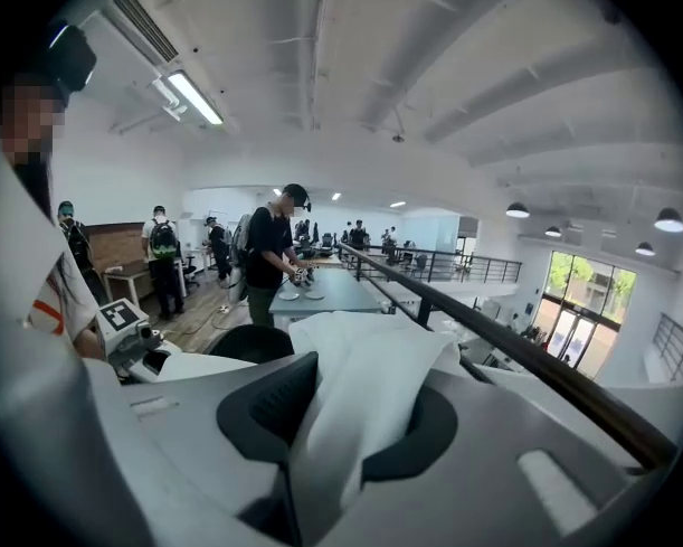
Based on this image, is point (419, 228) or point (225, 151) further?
point (419, 228)

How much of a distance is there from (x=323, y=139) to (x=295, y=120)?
69.3cm

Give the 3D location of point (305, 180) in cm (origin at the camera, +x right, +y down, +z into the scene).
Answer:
(-74.8, -193.8, 322.7)

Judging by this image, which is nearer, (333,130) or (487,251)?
(333,130)

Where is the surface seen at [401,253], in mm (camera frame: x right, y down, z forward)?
(1790, -598, 4826)

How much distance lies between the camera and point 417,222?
4764mm

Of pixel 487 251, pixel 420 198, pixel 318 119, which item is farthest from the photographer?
pixel 487 251

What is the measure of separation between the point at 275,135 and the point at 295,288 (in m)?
3.412

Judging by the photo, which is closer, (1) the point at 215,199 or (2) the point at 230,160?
(2) the point at 230,160

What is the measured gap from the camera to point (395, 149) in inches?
119.68

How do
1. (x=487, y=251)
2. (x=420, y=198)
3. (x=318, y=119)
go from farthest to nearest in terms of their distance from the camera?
(x=487, y=251), (x=420, y=198), (x=318, y=119)

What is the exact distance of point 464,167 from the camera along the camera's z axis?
10.338ft

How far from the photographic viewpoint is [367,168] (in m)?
3.186

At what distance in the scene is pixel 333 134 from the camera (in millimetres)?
2904

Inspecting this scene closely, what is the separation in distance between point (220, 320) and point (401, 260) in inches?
180.72

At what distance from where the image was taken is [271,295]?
135.1 centimetres

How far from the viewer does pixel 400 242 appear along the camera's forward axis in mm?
5072

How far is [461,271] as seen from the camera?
15.079 ft

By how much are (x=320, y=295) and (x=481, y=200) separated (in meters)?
4.782

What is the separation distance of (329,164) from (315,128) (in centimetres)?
85.7

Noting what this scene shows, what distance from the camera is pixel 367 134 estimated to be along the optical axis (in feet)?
9.587

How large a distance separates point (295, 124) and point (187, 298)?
4.065 m

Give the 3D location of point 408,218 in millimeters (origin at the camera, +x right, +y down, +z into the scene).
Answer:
(2043, -1671, 4810)
